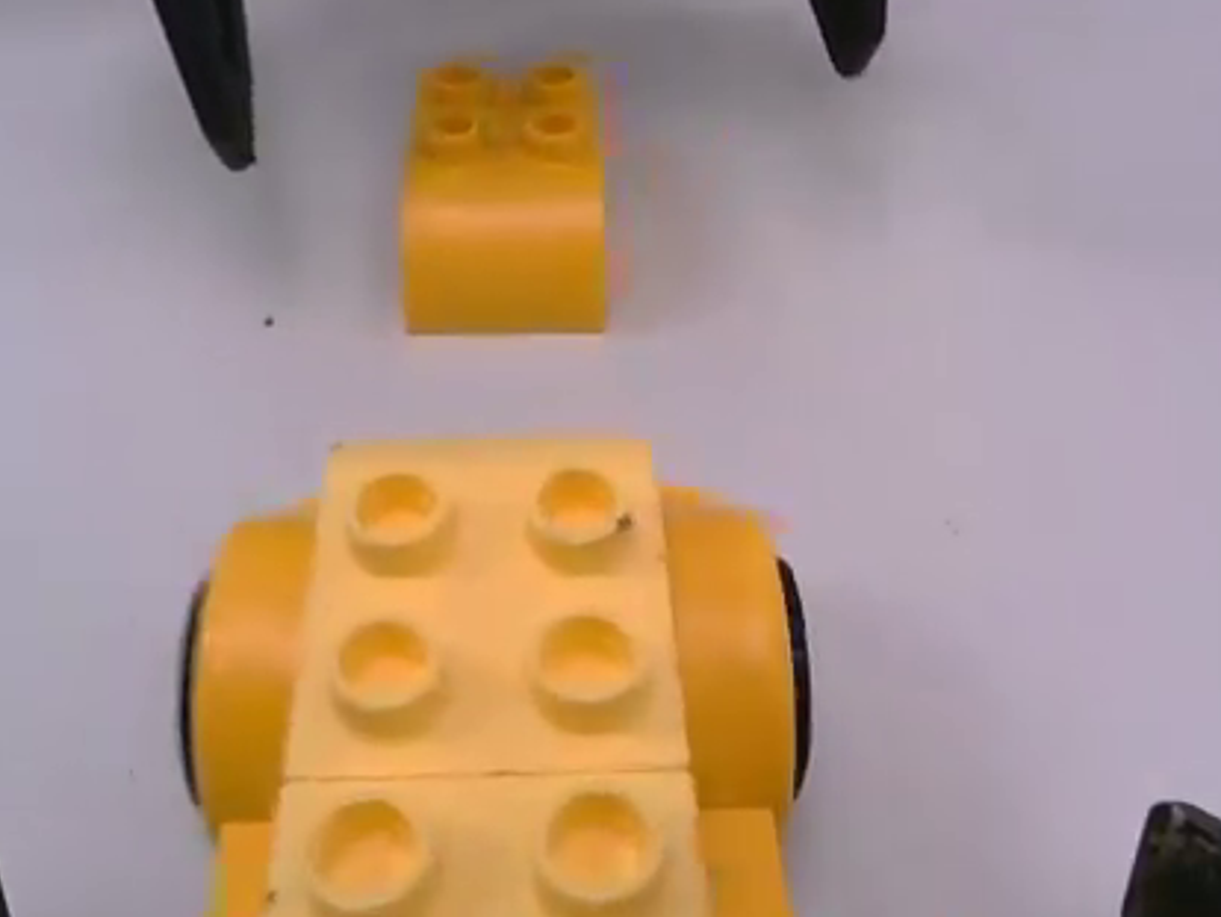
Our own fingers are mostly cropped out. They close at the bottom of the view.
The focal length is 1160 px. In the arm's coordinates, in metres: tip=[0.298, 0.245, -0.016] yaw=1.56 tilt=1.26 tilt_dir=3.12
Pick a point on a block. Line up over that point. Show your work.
Block: at (505, 225)
Going straight down, the gripper lands at: (569, 876)
Offset right in the image ≈ -0.008 m
Offset up in the image ≈ 0.106 m
Image right, in the arm's axes = (cos(yaw), sin(yaw)) = (cos(1.56), sin(1.56)) = (0.011, 1.000)
Image up, in the arm's axes = (-sin(yaw), cos(yaw)) = (-1.000, 0.011)
Move = offset right × image right + offset up × image up = -0.008 × (0.011, 1.000) + 0.106 × (-1.000, 0.011) = (-0.106, -0.007) m
New position = tip + move = (0.298, 0.245) + (-0.106, -0.007) = (0.192, 0.238) m
Length of the move = √((-0.106)² + (-0.007)²) = 0.106 m
Already lined up (within 0.02 m)? 0.106 ≥ 0.02, so no
